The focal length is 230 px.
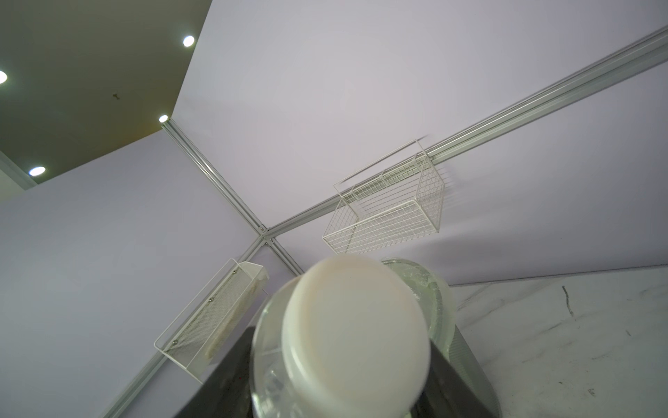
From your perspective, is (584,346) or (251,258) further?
(251,258)

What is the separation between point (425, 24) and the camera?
1.343 feet

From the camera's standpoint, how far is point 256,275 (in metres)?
0.796

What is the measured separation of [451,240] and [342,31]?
1.777ft

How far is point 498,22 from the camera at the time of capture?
0.370 metres

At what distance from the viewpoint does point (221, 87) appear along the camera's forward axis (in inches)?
26.99

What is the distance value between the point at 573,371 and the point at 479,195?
13.08 inches

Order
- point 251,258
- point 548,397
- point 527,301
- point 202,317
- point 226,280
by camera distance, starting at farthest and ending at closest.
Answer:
point 251,258
point 226,280
point 202,317
point 527,301
point 548,397

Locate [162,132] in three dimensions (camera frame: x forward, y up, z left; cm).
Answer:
(88.2, 24.6, 62.8)

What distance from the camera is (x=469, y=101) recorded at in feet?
1.456

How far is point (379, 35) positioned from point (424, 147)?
0.231m

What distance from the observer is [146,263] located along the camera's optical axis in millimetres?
730

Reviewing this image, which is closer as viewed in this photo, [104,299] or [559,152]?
[559,152]

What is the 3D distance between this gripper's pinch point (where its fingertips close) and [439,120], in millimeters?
495

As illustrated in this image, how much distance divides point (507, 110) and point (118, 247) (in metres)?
1.027

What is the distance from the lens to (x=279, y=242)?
3.363ft

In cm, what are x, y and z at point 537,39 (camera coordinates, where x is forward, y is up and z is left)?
(36.3, 23.6, -32.2)

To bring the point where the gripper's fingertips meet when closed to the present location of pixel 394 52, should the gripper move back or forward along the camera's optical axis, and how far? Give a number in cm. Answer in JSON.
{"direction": "forward", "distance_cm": 35.7}

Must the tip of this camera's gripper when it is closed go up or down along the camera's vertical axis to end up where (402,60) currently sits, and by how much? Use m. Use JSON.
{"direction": "up", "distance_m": 0.307}

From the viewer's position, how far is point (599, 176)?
42.5 centimetres

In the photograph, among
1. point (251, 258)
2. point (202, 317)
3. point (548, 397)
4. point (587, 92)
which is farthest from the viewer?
point (251, 258)

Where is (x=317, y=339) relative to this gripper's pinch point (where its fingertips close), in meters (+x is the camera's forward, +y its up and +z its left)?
(-0.038, 0.020, 0.002)

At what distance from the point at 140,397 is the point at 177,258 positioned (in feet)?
1.160

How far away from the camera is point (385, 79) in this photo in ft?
1.588

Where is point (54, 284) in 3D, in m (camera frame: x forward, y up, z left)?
(0.593, -0.194, 0.698)

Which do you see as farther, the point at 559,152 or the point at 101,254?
the point at 101,254

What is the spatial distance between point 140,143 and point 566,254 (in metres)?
1.268
